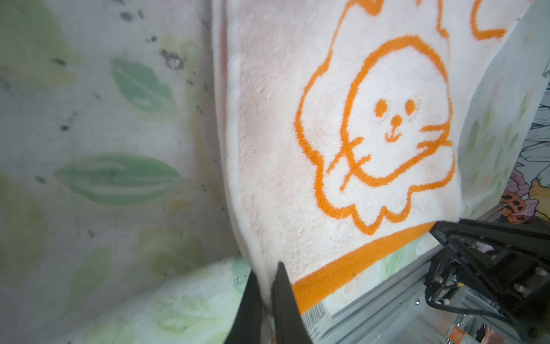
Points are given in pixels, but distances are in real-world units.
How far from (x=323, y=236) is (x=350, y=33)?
10.4cm

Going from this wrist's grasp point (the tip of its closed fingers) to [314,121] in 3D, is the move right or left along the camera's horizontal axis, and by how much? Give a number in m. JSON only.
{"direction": "right", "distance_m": 0.024}

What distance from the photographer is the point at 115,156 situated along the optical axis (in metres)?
0.071

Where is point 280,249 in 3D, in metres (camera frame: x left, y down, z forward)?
(-0.007, 0.042, 0.103)

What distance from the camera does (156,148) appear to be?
7.7 cm

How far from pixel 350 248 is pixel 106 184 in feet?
0.454

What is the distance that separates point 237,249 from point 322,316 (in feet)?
0.414

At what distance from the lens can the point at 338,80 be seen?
0.098 meters

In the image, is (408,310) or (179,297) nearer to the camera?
(179,297)

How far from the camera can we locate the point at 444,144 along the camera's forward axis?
165 mm

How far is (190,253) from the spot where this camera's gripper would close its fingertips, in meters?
0.039

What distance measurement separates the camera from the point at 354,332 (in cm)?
22.8

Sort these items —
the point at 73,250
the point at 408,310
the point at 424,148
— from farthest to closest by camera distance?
1. the point at 408,310
2. the point at 424,148
3. the point at 73,250

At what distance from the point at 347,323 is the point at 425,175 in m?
0.169

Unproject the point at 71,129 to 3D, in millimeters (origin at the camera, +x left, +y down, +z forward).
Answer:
(64, -11, 63)

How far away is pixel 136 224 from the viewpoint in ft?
0.264

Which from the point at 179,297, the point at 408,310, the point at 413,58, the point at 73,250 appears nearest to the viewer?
the point at 73,250

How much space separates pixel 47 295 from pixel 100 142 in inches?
2.27

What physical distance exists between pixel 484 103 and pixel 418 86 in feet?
0.674

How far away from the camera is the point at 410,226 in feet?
0.540

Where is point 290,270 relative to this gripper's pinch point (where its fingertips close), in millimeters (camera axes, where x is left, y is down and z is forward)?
(-13, 3, 13)

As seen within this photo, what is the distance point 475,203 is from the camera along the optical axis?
349 millimetres

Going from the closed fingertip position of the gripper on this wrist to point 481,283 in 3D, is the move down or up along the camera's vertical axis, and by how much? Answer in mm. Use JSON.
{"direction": "down", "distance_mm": 51}

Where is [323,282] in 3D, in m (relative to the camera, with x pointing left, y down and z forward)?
(-0.035, 0.068, 0.121)

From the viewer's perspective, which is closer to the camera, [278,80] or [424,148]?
[278,80]

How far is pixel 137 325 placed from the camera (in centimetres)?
9.2
